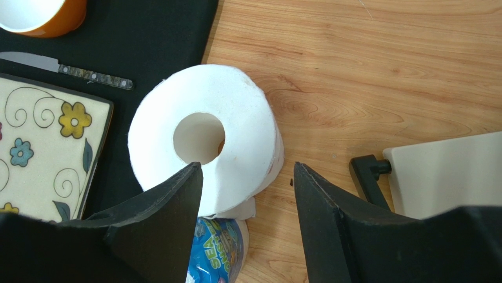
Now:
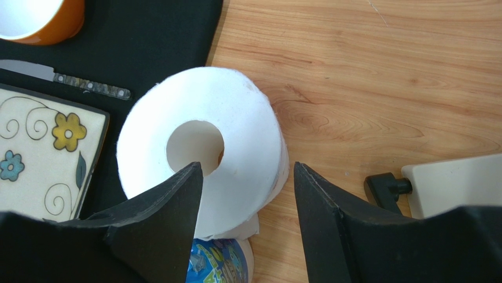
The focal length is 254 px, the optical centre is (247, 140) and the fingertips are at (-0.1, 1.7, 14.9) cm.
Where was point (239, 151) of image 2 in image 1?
[238, 140]
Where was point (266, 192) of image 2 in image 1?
[263, 175]
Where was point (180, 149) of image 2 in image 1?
[186, 138]
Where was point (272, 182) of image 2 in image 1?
[267, 167]
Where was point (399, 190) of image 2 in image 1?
[379, 170]
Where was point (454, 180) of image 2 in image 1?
[428, 161]
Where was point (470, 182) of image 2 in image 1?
[441, 162]
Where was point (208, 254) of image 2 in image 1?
[207, 223]
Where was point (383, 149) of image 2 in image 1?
[367, 134]
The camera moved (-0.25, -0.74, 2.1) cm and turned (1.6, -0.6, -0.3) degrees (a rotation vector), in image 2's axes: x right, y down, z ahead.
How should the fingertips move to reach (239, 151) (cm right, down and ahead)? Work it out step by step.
In image 1: (238, 140)
Lens distortion: small
Corrected for the turn = (238, 140) rotated by (-1.6, 0.6, 0.3) degrees = (241, 147)
Parallax in y = 147 − 151 = -4 px, too small to triangulate
Estimated depth ≈ 15.3 cm
Right of the camera = (x − centre x) × depth / focal length = (239 − 247) × 15.3 / 254 = -0.5 cm
Down from the camera = (y − centre y) × depth / focal length = (151 − 140) × 15.3 / 254 = 0.7 cm
Offset = (right, down, depth) − fingertips = (-0.5, 0.7, 15.3) − (-0.1, 1.7, 14.9) = (-0.4, -1.0, 0.4) cm
Between the fingers? maybe
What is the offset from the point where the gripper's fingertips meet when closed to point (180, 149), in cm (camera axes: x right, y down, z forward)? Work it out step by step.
In image 1: (186, 138)
Lens distortion: small
Corrected for the turn = (186, 138) rotated by (-1.6, 0.6, 0.3) degrees = (189, 145)
Parallax in x = 189 − 180 = 9 px, too small to triangulate
Estimated depth ≈ 17.2 cm
Right of the camera = (x − centre x) × depth / focal length = (180 − 247) × 17.2 / 254 = -4.5 cm
Down from the camera = (y − centre y) × depth / focal length = (149 − 140) × 17.2 / 254 = 0.6 cm
Offset = (right, down, depth) − fingertips = (-4.5, 0.6, 17.2) − (-0.1, 1.7, 14.9) = (-4.4, -1.1, 2.3) cm
Between the fingers? no
